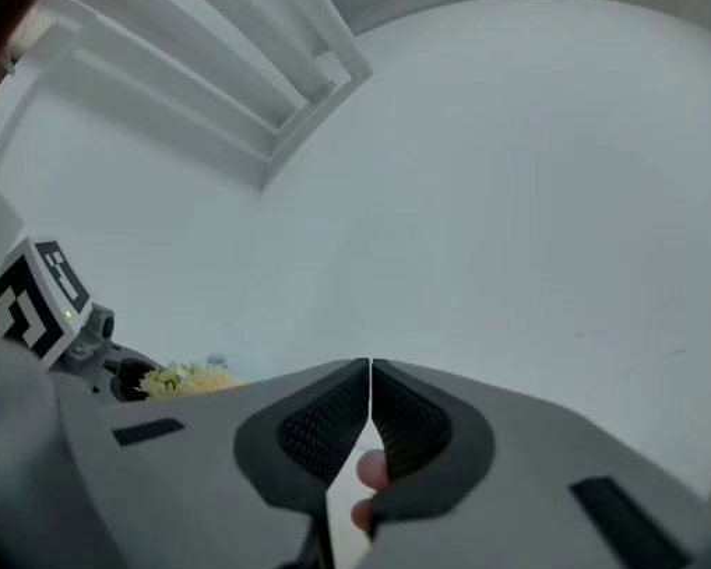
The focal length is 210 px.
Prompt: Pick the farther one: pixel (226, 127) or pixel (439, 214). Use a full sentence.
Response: Depth comparison of pixel (226, 127) and pixel (439, 214): the farther is pixel (226, 127).

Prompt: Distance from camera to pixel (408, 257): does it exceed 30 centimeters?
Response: yes

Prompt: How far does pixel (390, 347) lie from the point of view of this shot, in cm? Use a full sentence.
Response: The image puts pixel (390, 347) at a depth of 48.3 centimeters.

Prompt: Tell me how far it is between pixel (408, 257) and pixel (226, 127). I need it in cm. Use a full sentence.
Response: The distance separating pixel (408, 257) and pixel (226, 127) is roughly 90.7 centimeters.

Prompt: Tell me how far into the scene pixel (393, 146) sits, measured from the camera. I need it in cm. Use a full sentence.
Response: The camera sees pixel (393, 146) at a depth of 52.2 centimeters.

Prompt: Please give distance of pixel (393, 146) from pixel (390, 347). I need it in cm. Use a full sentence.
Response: A straight line from pixel (393, 146) to pixel (390, 347) would be 54.4 centimeters long.

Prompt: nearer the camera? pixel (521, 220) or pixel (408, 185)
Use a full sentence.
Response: Comparing pixel (521, 220) and pixel (408, 185), the smaller distance from the camera belongs to pixel (521, 220).

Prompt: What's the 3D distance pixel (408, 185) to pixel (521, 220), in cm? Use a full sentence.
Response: The distance of pixel (408, 185) from pixel (521, 220) is about 28.2 centimeters.

